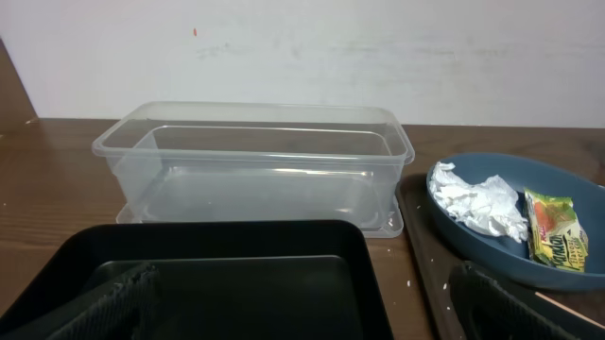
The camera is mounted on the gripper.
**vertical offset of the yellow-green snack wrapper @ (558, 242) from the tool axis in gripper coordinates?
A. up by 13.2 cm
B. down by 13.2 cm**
B.

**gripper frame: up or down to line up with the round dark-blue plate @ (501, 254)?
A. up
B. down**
B.

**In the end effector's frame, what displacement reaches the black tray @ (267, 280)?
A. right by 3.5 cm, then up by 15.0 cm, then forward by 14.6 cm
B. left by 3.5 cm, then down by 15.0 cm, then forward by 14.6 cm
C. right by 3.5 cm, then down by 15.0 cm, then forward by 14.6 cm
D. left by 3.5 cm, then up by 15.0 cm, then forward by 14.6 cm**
B.

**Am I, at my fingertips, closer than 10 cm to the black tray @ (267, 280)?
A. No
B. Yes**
A.

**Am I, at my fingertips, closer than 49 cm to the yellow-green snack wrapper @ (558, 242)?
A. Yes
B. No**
A.

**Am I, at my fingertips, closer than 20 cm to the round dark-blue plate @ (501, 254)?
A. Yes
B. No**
B.

